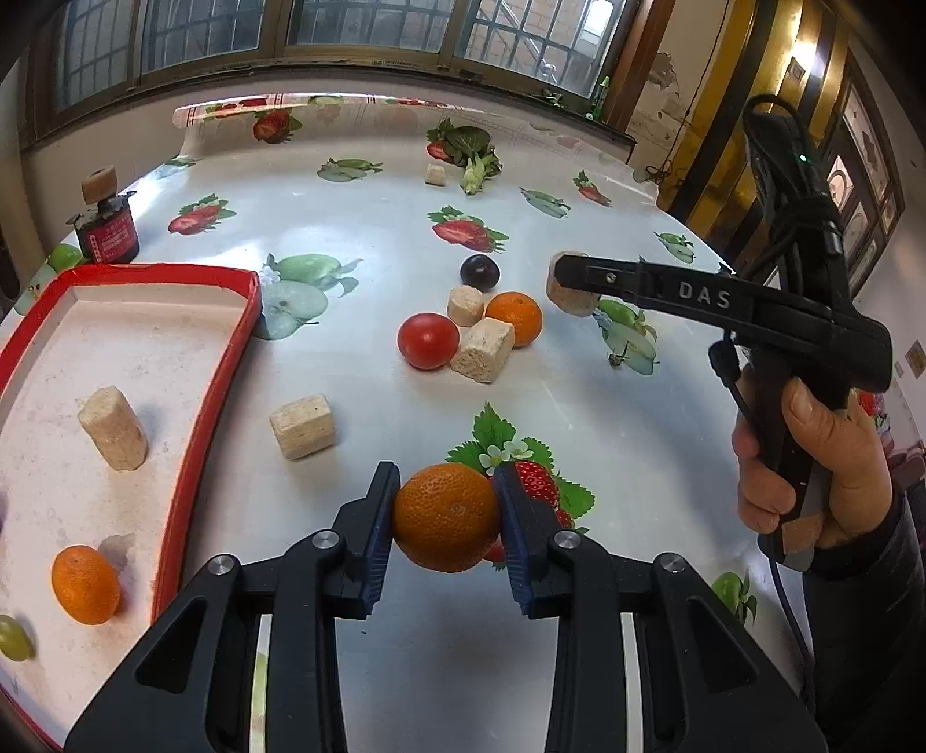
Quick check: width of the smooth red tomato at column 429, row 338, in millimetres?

About 33 millimetres, judging by the image.

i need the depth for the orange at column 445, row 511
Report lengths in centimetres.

Roughly 9.8 centimetres from the viewpoint.

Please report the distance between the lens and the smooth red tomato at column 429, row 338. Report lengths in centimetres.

About 18.6 centimetres from the camera.

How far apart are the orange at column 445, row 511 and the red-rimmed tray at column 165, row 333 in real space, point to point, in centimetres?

It comes to 20.2 centimetres.

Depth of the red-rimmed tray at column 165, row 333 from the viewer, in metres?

Its depth is about 0.173 metres.

